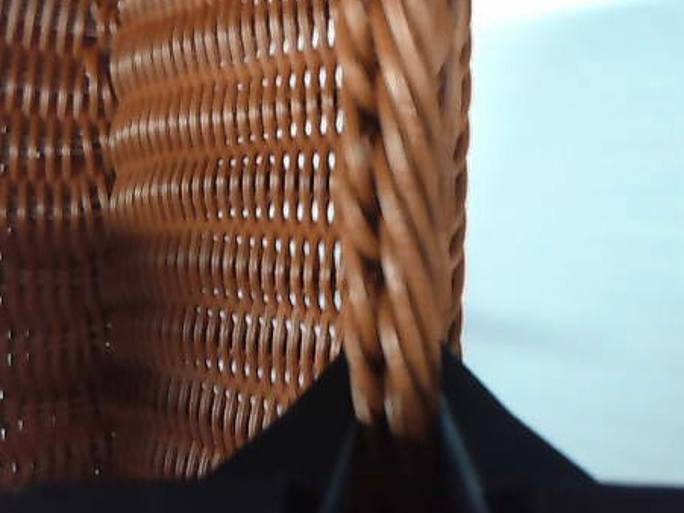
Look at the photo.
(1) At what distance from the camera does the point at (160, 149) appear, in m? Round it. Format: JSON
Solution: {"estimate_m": 0.24}
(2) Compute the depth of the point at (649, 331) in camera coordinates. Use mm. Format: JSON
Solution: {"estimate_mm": 280}
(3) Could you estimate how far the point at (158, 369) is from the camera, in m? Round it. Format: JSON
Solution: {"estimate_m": 0.24}
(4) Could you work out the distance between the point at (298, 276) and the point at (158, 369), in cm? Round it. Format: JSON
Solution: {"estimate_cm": 7}
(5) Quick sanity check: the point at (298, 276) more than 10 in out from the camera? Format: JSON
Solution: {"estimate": false}
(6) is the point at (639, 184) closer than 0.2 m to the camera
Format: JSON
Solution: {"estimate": false}
